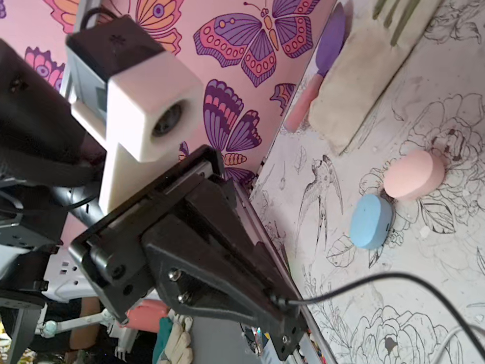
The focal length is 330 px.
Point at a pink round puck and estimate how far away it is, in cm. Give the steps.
Location: (415, 174)
Opposite edges: (402, 157), (425, 195)
Span in pixels = sqrt((425 - 402)^2 + (195 - 157)^2) = 44 px
True span: about 4.4 cm
Depth = focal length * true span / span in pixels = 330 * 4.4 / 44 = 33.0 cm
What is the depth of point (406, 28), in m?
0.41
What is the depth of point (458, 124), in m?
0.34
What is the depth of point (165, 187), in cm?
19.4
